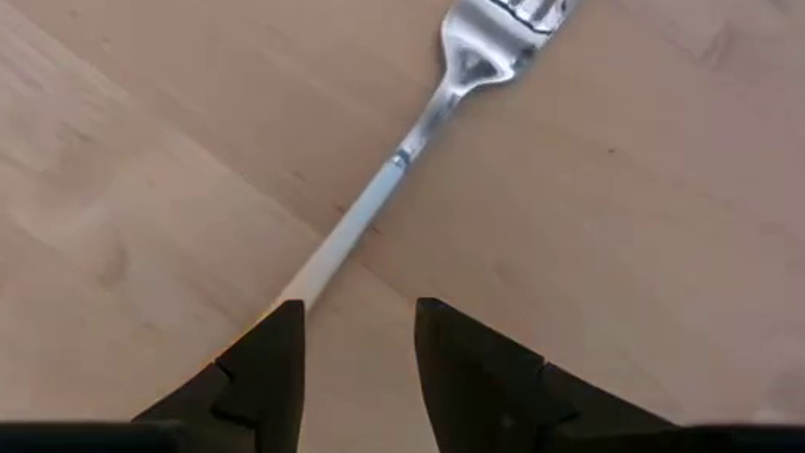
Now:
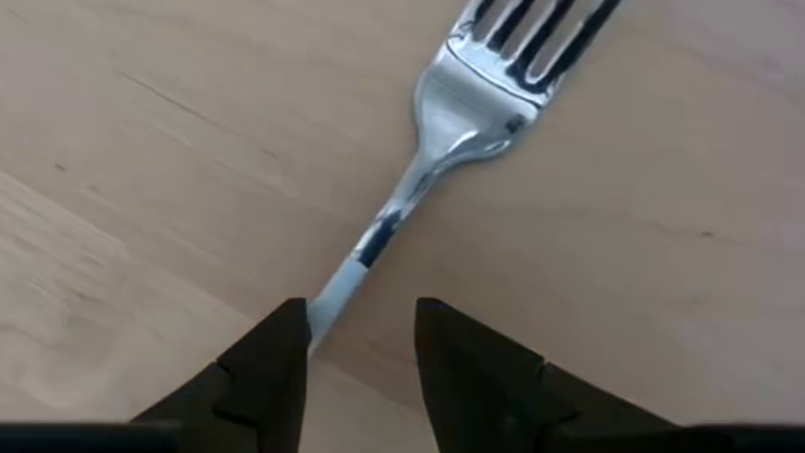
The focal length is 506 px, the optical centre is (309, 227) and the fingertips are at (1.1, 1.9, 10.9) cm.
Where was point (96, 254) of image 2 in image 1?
[99, 98]
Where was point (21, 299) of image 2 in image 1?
[17, 131]
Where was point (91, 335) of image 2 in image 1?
[90, 175]
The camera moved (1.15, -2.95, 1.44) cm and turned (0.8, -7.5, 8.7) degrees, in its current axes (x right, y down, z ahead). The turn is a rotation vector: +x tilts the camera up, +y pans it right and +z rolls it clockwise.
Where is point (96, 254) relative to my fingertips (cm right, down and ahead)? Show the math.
Same point in image 1: (99, 98)
Lens distortion: small
Corrected for the turn = (99, 98) rotated by (-0.8, 7.5, -8.7) degrees = (158, 138)
Parallax in y = 138 - 254 = -116 px
Pixels from centre = 138 - 227 = -89 px
Depth = (focal length * move down - pixels from centre * move ahead) / parallax = (506 * (-2.95) - (-89) * 1.44) / (-116) = (-1492.7 - (-128.16)) / (-116) = -1364.54 / (-116) = 11.8 cm
Right of the camera = (x - centre x) * depth / focal length = (96 - 309) * 11.8 / 506 = -5.0 cm
Down from the camera = (y - centre y) * depth / focal length = (254 - 227) * 11.8 / 506 = 0.6 cm
From the fingertips = (right, down, depth) - fingertips = (-5.0, 0.6, 11.8) - (1.1, 1.9, 10.9) = (-6.1, -1.3, 0.9) cm
Between the fingers? no
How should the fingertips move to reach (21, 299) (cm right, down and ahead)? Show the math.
Same point in image 1: (17, 131)
Lens distortion: small
Corrected for the turn = (17, 131) rotated by (-0.8, 7.5, -8.7) degrees = (90, 182)
Parallax in y = 182 - 299 = -117 px
Pixels from centre = 182 - 227 = -45 px
Depth = (focal length * move down - pixels from centre * move ahead) / parallax = (506 * (-2.95) - (-45) * 1.44) / (-117) = (-1492.7 - (-64.8)) / (-117) = -1427.9 / (-117) = 12.2 cm
Right of the camera = (x - centre x) * depth / focal length = (21 - 309) * 12.2 / 506 = -6.9 cm
Down from the camera = (y - centre y) * depth / focal length = (299 - 227) * 12.2 / 506 = 1.7 cm
From the fingertips = (right, down, depth) - fingertips = (-6.9, 1.7, 12.2) - (1.1, 1.9, 10.9) = (-8.0, -0.2, 1.3) cm
Between the fingers? no
